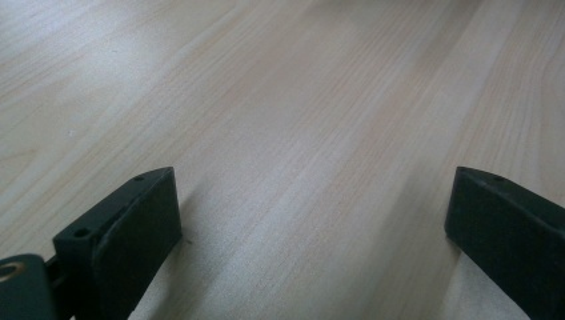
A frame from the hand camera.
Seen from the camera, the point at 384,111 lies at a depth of 12 cm.
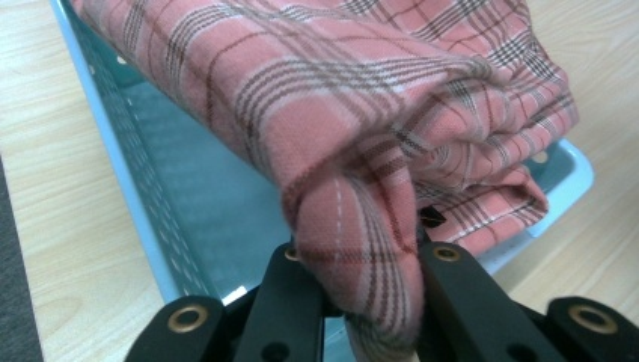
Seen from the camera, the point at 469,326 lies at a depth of 5 cm.
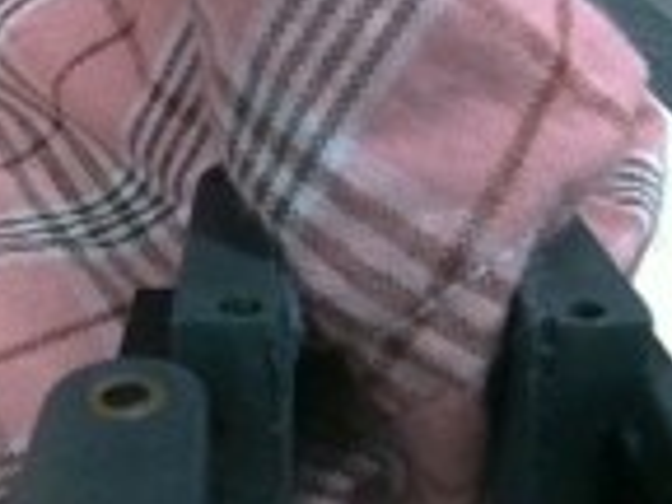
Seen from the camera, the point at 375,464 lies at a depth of 9 cm.
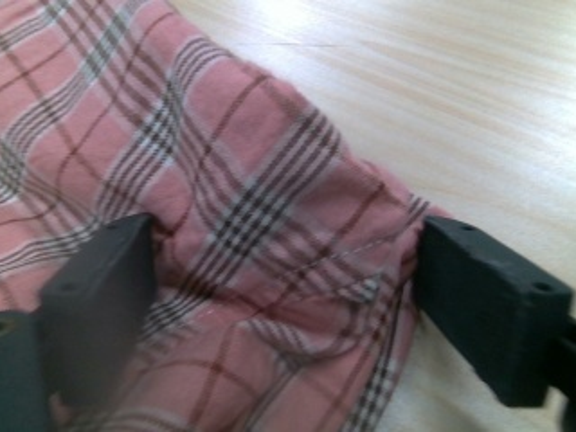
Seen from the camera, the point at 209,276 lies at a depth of 9 cm.
